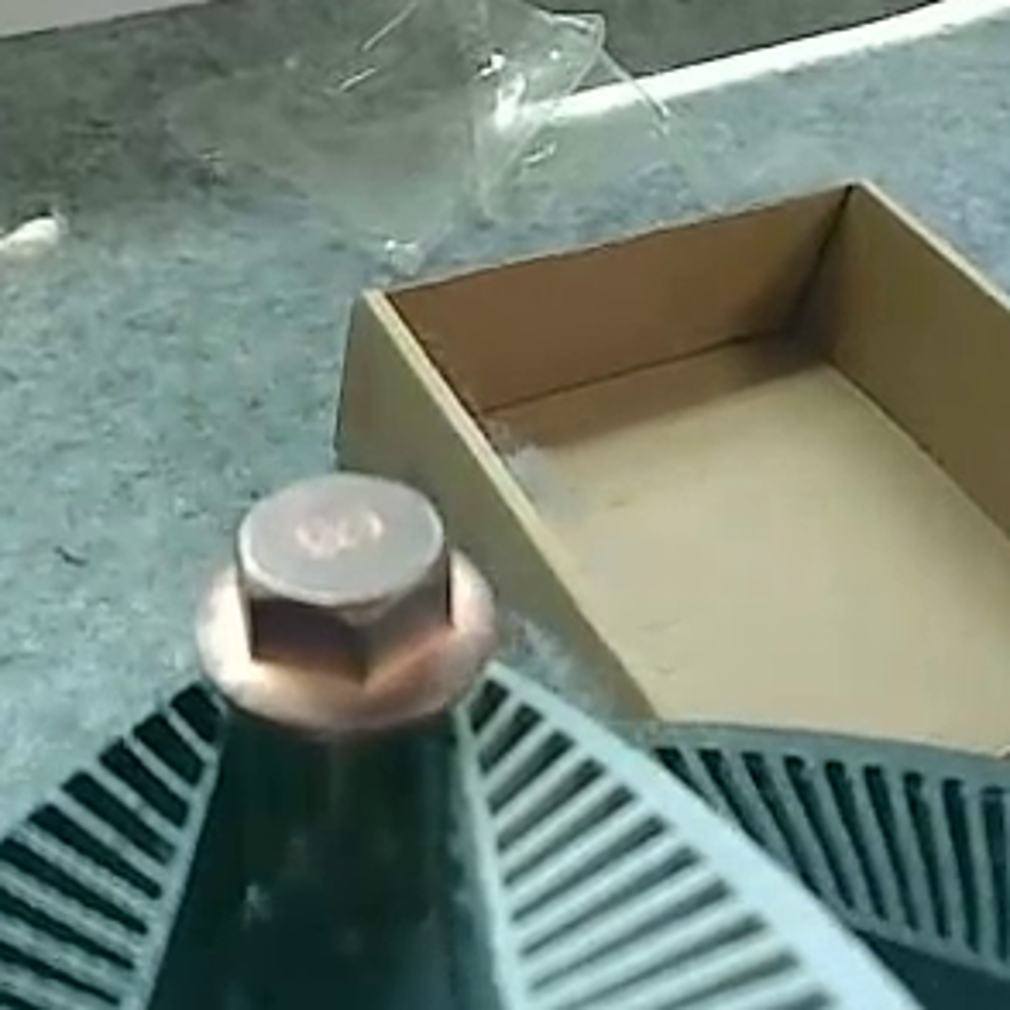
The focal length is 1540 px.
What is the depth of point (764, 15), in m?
0.582
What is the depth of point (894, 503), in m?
0.389
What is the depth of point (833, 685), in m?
0.343
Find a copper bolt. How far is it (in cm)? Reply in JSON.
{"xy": [345, 623], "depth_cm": 10.5}
